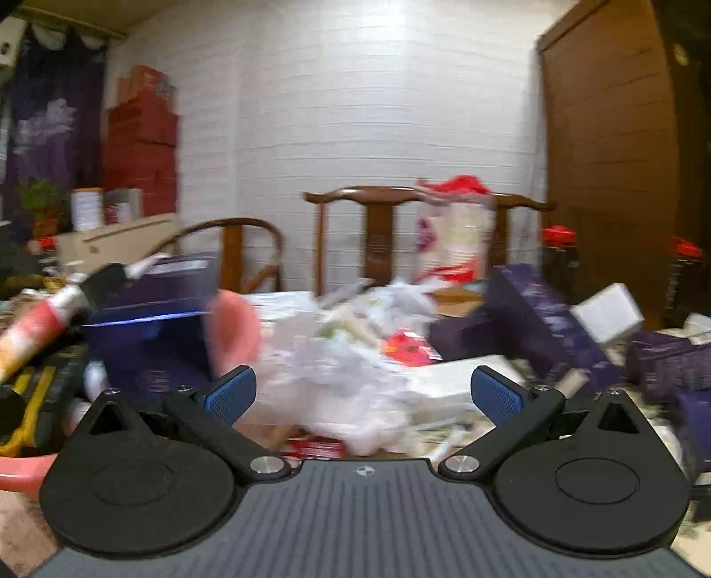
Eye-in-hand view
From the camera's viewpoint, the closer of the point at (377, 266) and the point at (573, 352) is the point at (573, 352).
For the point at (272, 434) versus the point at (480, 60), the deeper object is the point at (480, 60).
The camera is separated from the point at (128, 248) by 108.2 centimetres.
